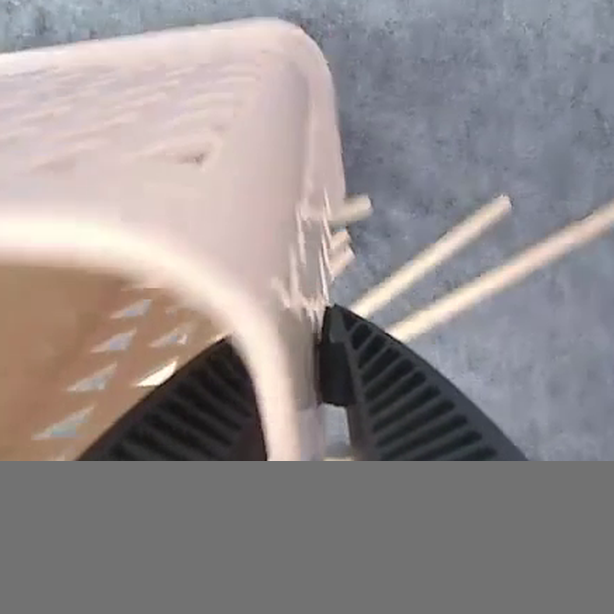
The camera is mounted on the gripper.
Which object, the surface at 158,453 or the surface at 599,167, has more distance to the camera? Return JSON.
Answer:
{"value": "surface at 599,167"}
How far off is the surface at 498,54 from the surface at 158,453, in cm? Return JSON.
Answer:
{"value_cm": 19.2}
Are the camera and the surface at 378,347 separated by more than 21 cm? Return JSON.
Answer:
{"value": false}
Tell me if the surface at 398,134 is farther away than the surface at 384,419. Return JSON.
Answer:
{"value": true}
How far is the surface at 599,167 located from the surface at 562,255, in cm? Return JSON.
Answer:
{"value_cm": 3.5}
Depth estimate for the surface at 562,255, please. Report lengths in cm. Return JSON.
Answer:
{"value_cm": 22.9}
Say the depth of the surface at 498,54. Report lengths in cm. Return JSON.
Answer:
{"value_cm": 23.0}
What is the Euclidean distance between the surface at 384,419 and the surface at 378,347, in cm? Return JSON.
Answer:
{"value_cm": 2.1}
